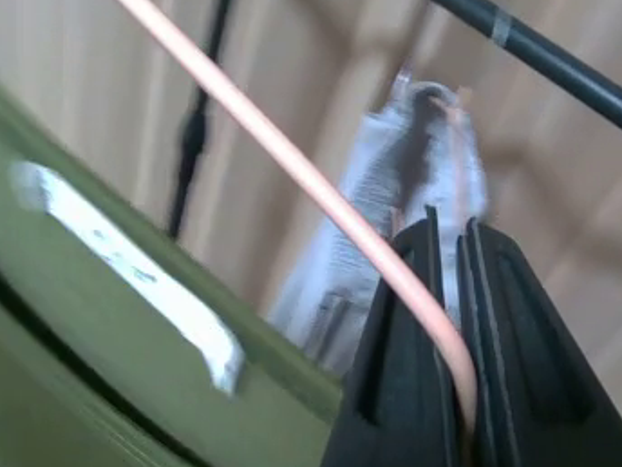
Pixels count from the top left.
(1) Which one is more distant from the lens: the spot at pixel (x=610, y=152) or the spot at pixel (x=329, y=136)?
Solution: spot at pixel (x=329, y=136)
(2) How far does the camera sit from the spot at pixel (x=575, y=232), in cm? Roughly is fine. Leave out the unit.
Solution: 58
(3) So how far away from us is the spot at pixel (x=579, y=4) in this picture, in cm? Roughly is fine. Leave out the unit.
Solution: 51
